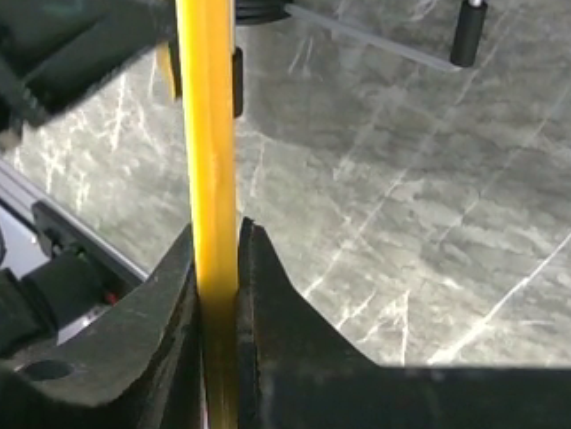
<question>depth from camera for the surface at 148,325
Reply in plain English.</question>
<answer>It's roughly 3.5 inches from the lens.</answer>
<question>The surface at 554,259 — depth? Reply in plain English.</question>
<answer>Around 12.4 inches.</answer>
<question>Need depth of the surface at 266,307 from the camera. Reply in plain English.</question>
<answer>3.8 inches from the camera.</answer>
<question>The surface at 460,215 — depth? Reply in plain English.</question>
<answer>Estimated at 13.3 inches.</answer>
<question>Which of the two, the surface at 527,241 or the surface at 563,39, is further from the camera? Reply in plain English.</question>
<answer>That would be the surface at 527,241.</answer>
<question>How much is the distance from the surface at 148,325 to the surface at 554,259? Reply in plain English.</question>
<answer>I get 10.4 inches.</answer>
